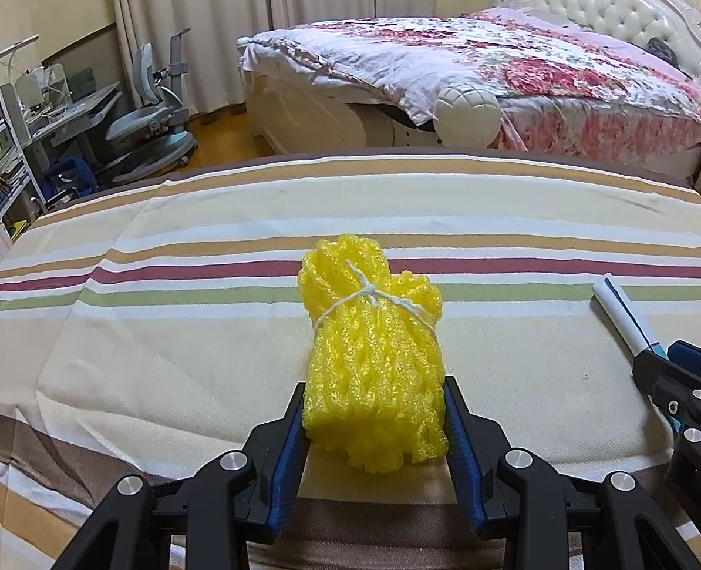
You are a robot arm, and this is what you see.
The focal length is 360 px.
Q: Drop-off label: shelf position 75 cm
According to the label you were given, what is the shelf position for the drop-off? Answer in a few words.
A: 75 cm
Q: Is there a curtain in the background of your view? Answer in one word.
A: Yes
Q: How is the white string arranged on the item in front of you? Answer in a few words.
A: Tied in a knot around it
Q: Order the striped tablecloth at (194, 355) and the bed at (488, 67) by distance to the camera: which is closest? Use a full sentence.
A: Of the striped tablecloth at (194, 355) and the bed at (488, 67), the camera is closer to the striped tablecloth.
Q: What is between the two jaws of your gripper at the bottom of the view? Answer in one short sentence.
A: A bundle of yellow foam netting is between the jaws.
